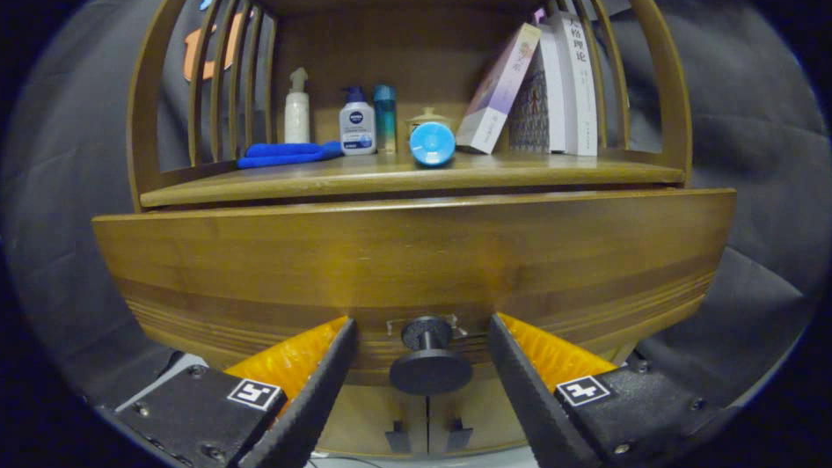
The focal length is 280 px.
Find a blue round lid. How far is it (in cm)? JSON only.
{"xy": [431, 138], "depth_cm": 18.2}
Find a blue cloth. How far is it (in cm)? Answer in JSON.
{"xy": [266, 154], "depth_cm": 35.9}
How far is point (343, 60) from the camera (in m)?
0.459
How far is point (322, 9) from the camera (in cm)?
40.6
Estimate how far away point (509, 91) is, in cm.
32.7
